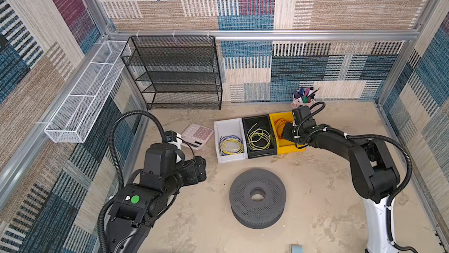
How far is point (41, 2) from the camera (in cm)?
66.9
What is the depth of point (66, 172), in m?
0.743
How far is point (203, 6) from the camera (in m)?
0.897
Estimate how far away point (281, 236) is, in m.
0.836
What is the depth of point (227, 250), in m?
0.800
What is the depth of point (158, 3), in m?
0.882
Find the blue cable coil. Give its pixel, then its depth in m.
(234, 145), 1.016 m
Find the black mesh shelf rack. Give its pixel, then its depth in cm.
(180, 72), 112.5 cm
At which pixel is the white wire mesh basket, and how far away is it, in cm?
(74, 120), 71.6 cm
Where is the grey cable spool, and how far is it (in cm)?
(254, 215), 80.9 cm
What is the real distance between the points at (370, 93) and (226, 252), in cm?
100.5
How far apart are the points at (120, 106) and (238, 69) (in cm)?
53.6
